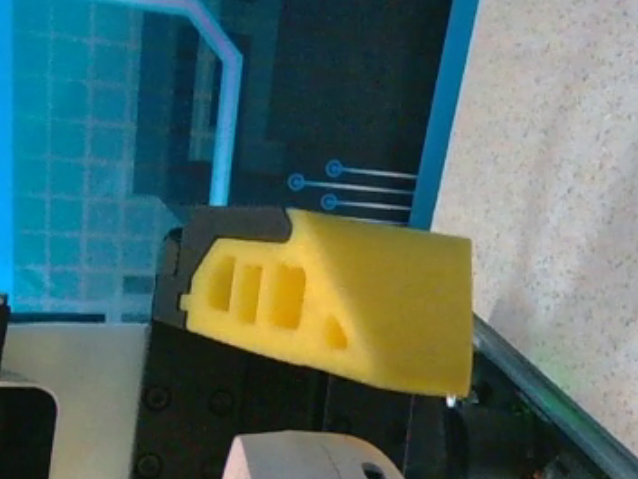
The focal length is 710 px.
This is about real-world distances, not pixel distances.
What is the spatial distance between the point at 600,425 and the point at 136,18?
529 millimetres

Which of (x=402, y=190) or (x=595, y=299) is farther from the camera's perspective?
(x=402, y=190)

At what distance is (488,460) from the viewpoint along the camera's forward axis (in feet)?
1.59

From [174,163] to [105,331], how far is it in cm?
56.2

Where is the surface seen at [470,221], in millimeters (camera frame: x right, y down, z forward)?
(139, -16, 649)

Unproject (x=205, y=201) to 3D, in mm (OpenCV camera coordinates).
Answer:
(-118, -38, 743)

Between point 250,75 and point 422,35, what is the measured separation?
0.604 ft

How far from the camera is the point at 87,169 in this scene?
27.66 inches

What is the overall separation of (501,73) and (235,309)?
0.54m

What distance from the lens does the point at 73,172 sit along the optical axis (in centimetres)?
70.0

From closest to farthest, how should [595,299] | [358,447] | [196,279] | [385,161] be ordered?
1. [358,447]
2. [196,279]
3. [595,299]
4. [385,161]

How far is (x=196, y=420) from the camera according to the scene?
165 millimetres

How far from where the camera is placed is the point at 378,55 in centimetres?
74.2

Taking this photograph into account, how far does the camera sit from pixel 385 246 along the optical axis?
0.356 feet

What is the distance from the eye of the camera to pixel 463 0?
705 millimetres

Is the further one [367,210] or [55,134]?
[367,210]

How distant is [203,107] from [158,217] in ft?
0.40

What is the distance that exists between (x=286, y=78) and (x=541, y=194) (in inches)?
11.75

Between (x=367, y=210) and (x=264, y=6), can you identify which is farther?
(x=367, y=210)

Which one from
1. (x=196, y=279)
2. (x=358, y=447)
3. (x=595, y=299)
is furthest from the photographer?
(x=595, y=299)

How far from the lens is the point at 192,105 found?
2.329 feet

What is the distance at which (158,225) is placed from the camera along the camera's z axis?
0.74 m

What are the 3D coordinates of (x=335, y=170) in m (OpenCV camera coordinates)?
(0.018, -0.073, 0.769)
